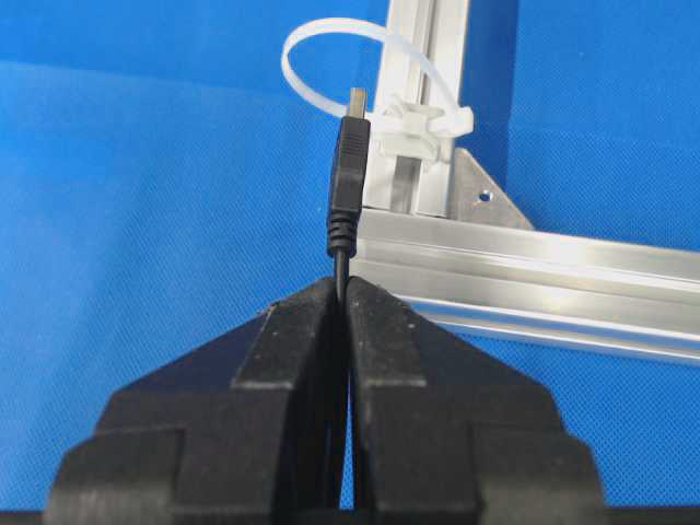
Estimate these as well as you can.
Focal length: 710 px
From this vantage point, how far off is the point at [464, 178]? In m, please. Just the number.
0.244
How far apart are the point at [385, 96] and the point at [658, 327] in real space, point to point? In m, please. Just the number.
0.119
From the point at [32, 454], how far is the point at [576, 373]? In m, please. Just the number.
0.184
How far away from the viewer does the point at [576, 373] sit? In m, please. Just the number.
0.241
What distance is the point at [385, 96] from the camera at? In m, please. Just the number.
0.251
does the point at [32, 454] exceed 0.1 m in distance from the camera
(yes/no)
yes
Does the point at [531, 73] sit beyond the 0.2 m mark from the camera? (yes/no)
yes
